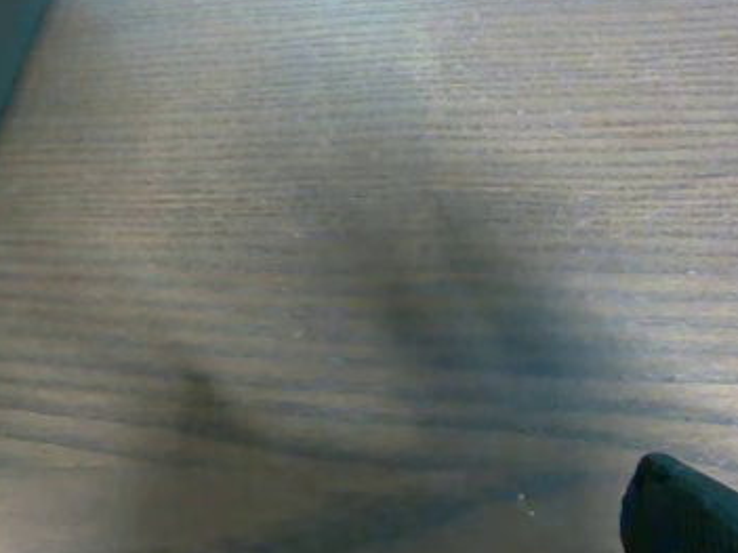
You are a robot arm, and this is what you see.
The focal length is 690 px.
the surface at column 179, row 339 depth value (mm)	184
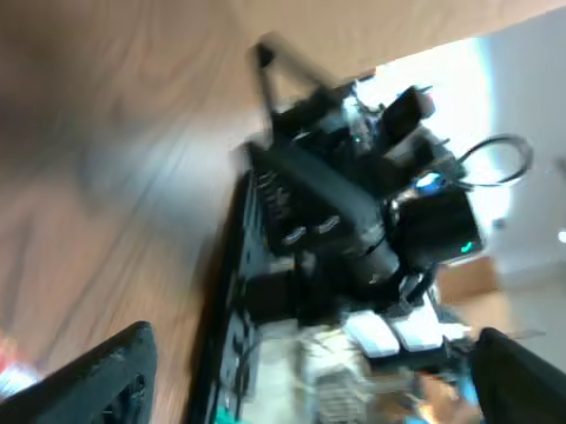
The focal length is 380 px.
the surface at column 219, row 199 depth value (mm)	526
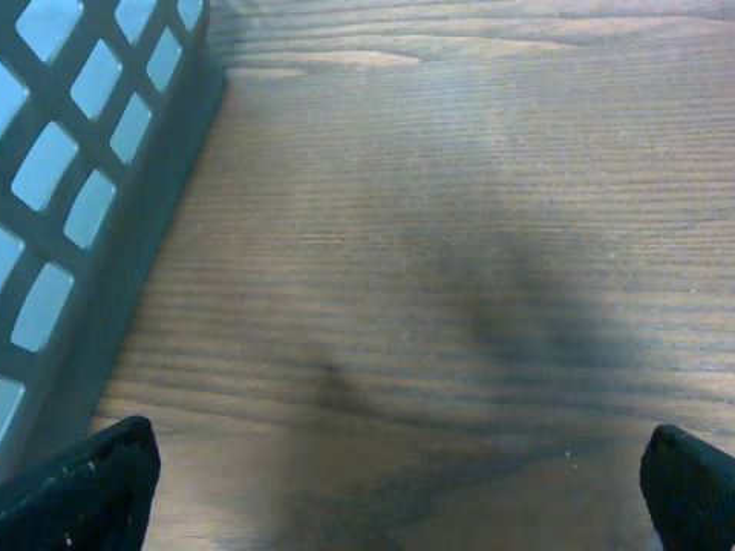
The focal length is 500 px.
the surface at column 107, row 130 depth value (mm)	175
